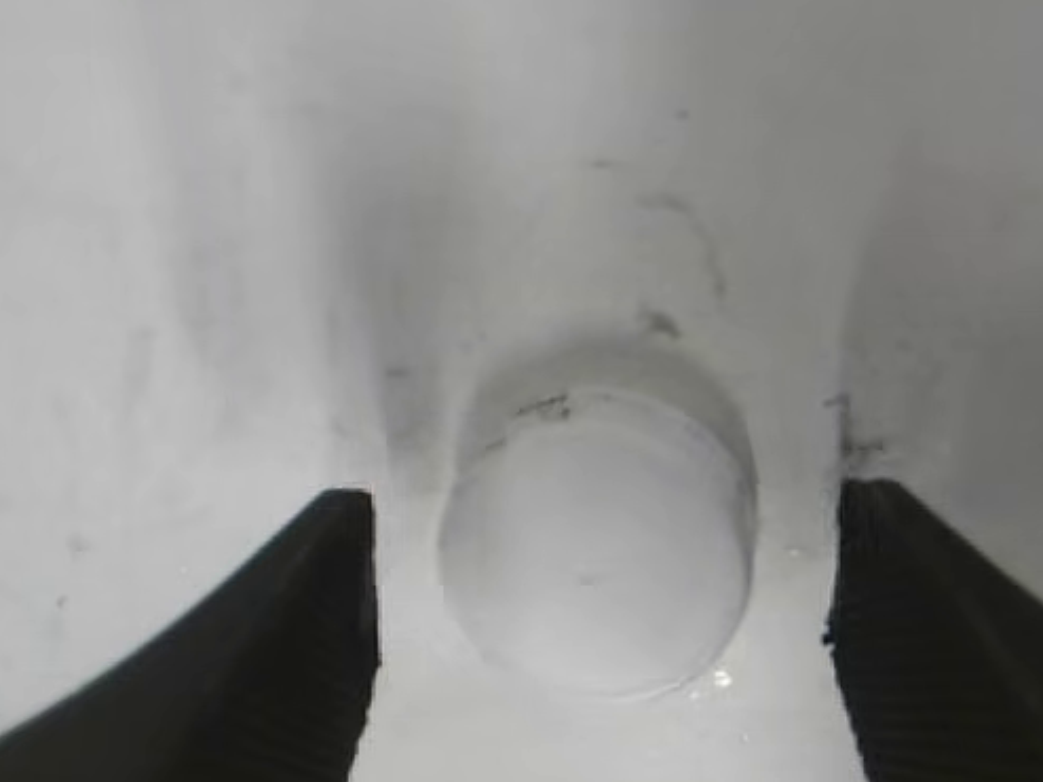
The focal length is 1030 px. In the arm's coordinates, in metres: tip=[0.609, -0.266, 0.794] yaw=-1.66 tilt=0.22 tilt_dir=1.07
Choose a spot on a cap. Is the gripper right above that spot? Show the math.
Cap: at (596, 548)
Going straight down, the gripper lands at: (613, 544)
Offset right in the image ≈ -0.003 m
Offset up in the image ≈ -0.001 m
Image right, in the arm's axes = (cos(yaw), sin(yaw)) = (cos(-1.66), sin(-1.66)) = (-0.089, -0.996)
Image up, in the arm's axes = (-sin(yaw), cos(yaw)) = (0.996, -0.089)
Move = offset right · image right + offset up · image up = -0.003 · (-0.089, -0.996) + (-0.001) · (0.996, -0.089) = (-0.001, 0.003) m
New position = tip + move = (0.609, -0.266) + (-0.001, 0.003) = (0.608, -0.263) m
Length of the move = √((-0.001)² + 0.003²) = 0.003 m
Lined up (within 0.02 m)? 0.003 < 0.02, so yes
